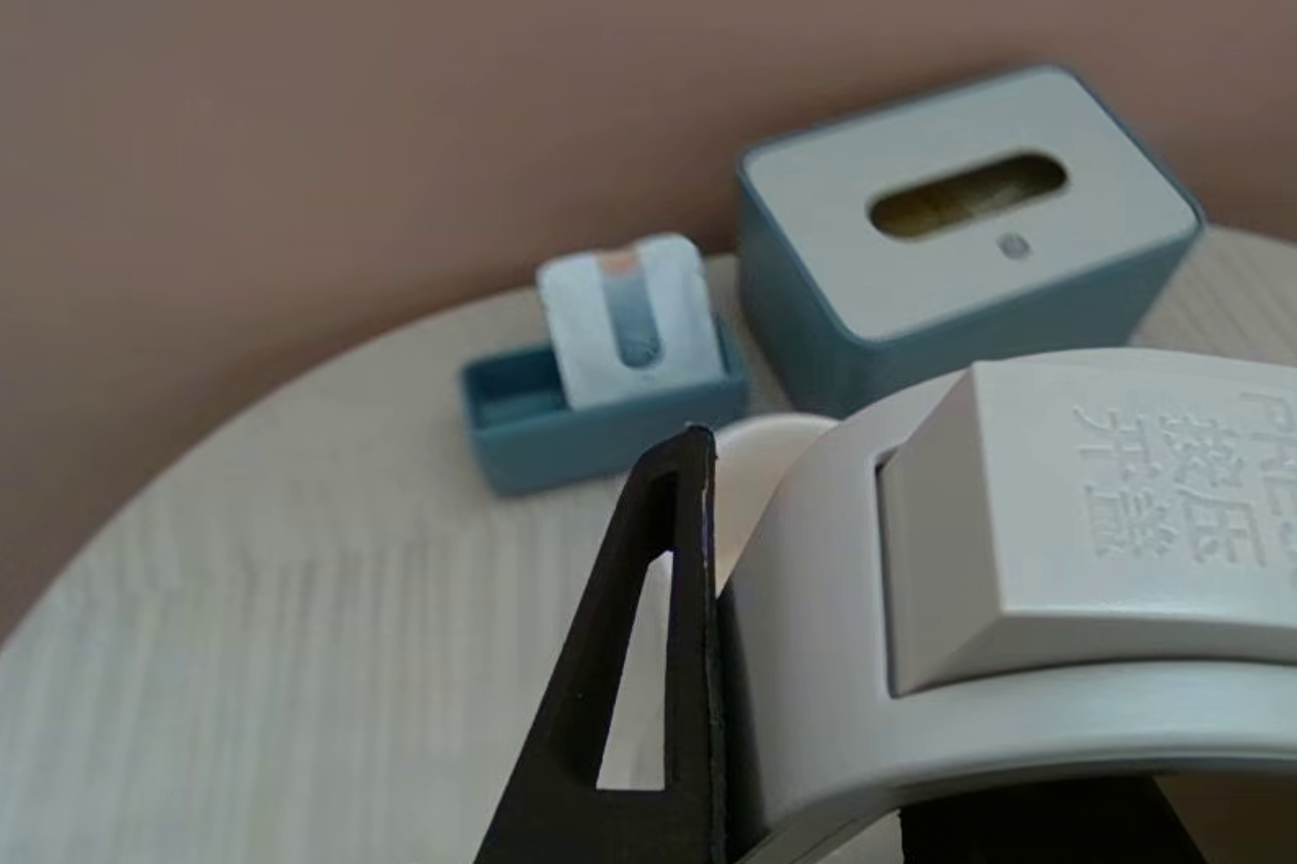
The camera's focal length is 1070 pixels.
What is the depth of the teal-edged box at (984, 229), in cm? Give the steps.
Actual span ~ 20.2 cm
Endpoints: (740, 293), (1175, 180)
Span in the image = sqrt((1175 - 740)**2 + (293 - 180)**2) = 449 px
Distance = focal length * actual span / span in the image = 1070 * 20.2 / 449 = 48.1 cm
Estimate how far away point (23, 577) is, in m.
0.673
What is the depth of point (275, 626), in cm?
44.8
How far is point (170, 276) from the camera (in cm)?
50.0
